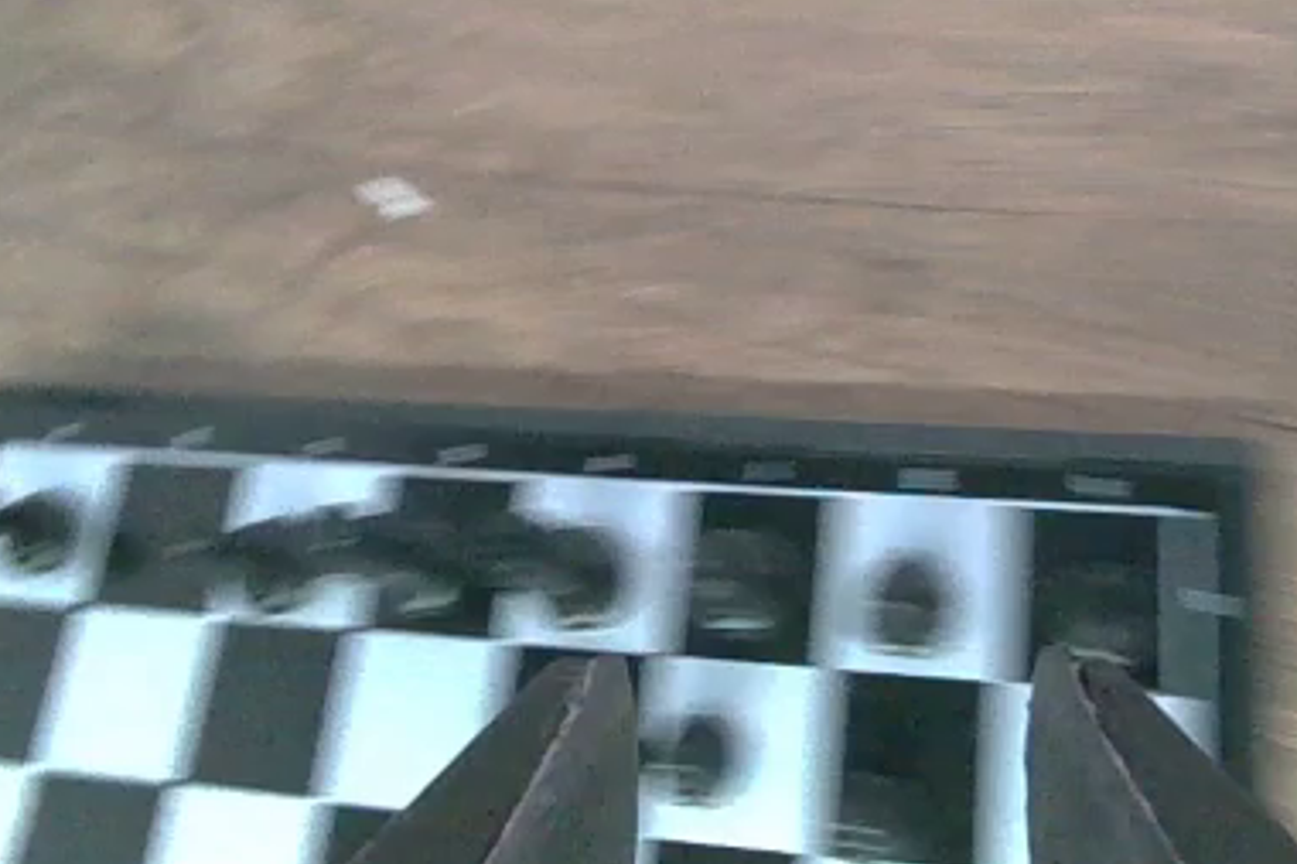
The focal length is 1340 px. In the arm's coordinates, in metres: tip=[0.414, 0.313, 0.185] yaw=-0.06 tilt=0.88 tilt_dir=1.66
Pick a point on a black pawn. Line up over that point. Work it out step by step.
Black pawn: at (909, 592)
Going straight down, the gripper lands at: (983, 814)
Offset right in the picture ≈ -0.011 m
Offset up in the picture ≈ 0.037 m
Picture right, in the arm's axes = (cos(yaw), sin(yaw)) = (cos(-0.06), sin(-0.06)) = (0.998, -0.060)
Picture up, in the arm's axes = (-sin(yaw), cos(yaw)) = (0.060, 0.998)
Move = offset right × picture right + offset up × picture up = -0.011 × (0.998, -0.060) + 0.037 × (0.060, 0.998) = (-0.009, 0.038) m
Target = tip + move = (0.414, 0.313) + (-0.009, 0.038) = (0.405, 0.351) m
Distance to move = √((-0.009)² + 0.038²) = 0.039 m
Lined up before the move (within 0.02 m)? 0.039 ≥ 0.02, so no
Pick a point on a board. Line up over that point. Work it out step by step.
Board: at (114, 770)
Going straight down, the gripper lands at: (983, 814)
Offset right in the picture ≈ -0.170 m
Offset up in the picture ≈ 0.007 m
Picture right, in the arm's axes = (cos(yaw), sin(yaw)) = (cos(-0.06), sin(-0.06)) = (0.998, -0.060)
Picture up, in the arm's axes = (-sin(yaw), cos(yaw)) = (0.060, 0.998)
Move = offset right × picture right + offset up × picture up = -0.170 × (0.998, -0.060) + 0.007 × (0.060, 0.998) = (-0.169, 0.017) m
Target = tip + move = (0.414, 0.313) + (-0.169, 0.017) = (0.245, 0.330) m
Distance to move = √((-0.169)² + 0.017²) = 0.170 m
Lined up before the move (within 0.02 m)? 0.170 ≥ 0.02, so no
